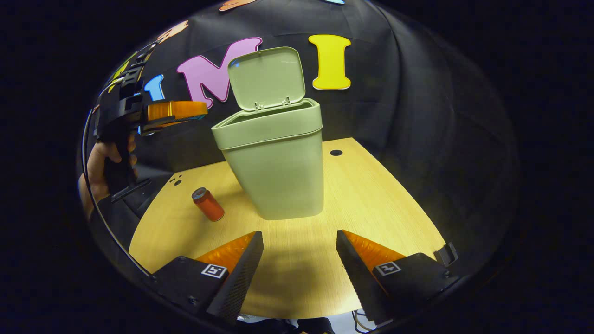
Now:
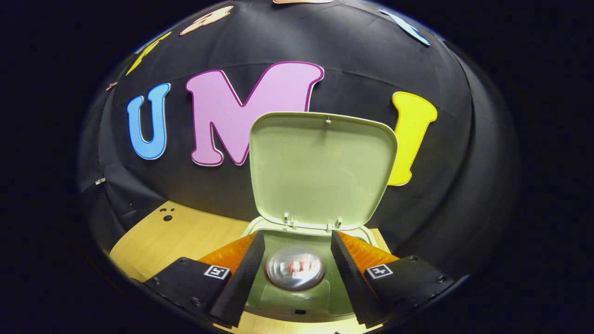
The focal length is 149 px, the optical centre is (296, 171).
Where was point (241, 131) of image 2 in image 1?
[221, 81]
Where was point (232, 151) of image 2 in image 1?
[218, 94]
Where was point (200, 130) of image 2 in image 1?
[193, 90]
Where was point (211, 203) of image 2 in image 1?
[211, 148]
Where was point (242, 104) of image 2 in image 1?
[218, 67]
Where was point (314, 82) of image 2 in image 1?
[257, 45]
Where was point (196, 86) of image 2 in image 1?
[185, 68]
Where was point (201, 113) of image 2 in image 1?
[192, 81]
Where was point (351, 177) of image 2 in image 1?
[281, 73]
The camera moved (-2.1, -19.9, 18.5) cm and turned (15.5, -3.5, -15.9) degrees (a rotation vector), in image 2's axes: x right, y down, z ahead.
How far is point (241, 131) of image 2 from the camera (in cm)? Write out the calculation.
In image 1: (221, 81)
Lens distortion: too large to triangulate
Estimated depth: about 31.6 cm
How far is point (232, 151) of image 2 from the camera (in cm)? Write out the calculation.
In image 1: (218, 94)
Lens distortion: too large to triangulate
Estimated depth: about 34.6 cm
